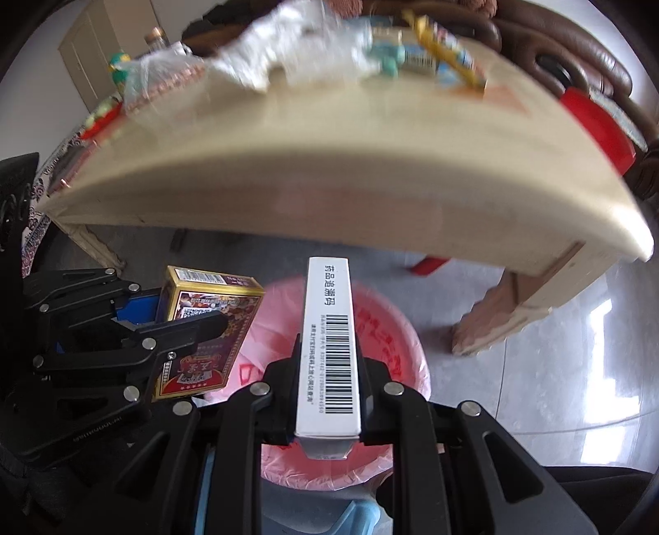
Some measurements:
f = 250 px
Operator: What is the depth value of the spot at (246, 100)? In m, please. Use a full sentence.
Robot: Along the camera's viewing axis, the spot at (246, 100) is 0.194m out.
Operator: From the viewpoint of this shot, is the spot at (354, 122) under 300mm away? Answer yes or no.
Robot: yes
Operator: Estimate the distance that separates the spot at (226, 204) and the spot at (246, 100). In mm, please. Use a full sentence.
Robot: A string stretched from the spot at (226, 204) to the spot at (246, 100) would measure 112mm.
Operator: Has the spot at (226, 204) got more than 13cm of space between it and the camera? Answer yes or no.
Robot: yes
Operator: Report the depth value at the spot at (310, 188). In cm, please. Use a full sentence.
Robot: The distance between the lens and the spot at (310, 188) is 15.9cm.
